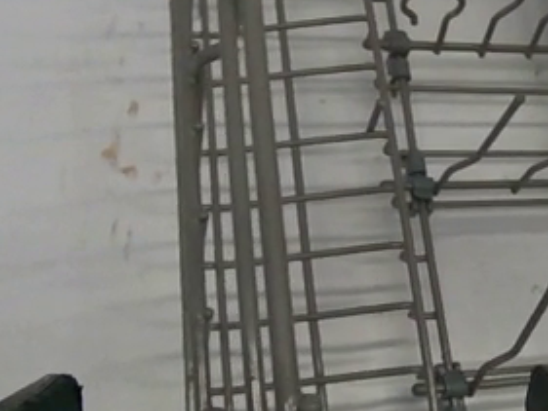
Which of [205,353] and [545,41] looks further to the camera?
[545,41]

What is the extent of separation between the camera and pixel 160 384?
1.154 feet

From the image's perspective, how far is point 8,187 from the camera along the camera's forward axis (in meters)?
0.386

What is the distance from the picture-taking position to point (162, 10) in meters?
0.442

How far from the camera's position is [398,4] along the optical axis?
1.483 ft

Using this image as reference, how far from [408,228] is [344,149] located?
69 mm

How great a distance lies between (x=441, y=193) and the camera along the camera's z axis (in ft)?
1.330

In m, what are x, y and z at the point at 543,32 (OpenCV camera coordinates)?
(0.165, -0.106, 0.459)

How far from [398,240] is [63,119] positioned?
18.3cm

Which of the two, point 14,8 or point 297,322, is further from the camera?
point 14,8

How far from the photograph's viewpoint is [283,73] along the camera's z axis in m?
0.417

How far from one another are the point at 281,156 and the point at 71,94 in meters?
0.115

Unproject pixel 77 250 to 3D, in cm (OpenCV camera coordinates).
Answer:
(-9.4, 2.2, 37.6)

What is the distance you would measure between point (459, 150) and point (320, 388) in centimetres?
15.5

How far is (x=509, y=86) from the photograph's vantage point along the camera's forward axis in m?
0.439

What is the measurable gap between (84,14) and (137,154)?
9.3cm

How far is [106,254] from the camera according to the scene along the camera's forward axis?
1.234 feet

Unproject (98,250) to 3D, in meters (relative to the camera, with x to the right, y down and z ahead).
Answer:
(-0.084, 0.022, 0.377)

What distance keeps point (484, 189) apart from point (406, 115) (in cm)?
5.9

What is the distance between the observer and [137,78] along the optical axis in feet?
1.380
